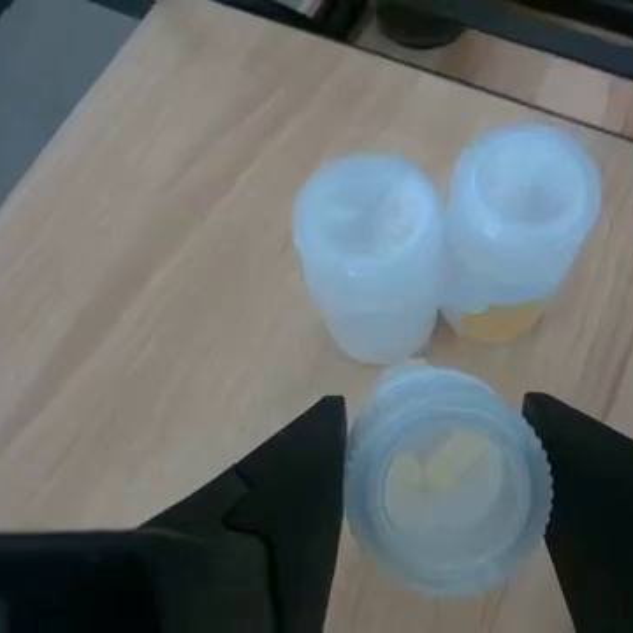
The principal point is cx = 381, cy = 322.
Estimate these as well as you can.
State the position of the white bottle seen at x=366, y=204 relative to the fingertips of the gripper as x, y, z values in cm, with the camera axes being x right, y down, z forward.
-1.3, -4.3, 0.6

